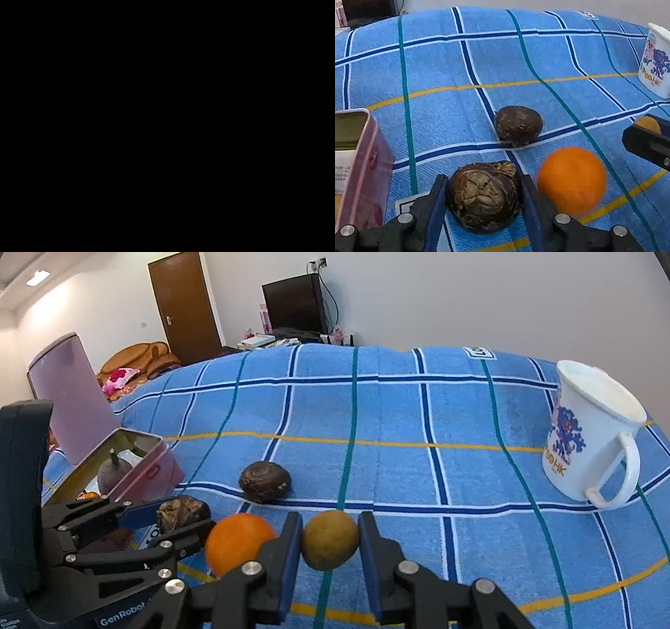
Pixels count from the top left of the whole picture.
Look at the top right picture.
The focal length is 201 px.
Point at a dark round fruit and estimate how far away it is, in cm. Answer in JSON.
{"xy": [518, 125], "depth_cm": 15.0}
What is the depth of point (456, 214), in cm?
9.9
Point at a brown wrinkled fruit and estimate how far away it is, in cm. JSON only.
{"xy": [483, 207], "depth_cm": 9.3}
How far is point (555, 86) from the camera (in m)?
0.219
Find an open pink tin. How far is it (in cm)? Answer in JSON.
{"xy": [372, 152], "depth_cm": 11.7}
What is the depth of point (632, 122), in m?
0.179
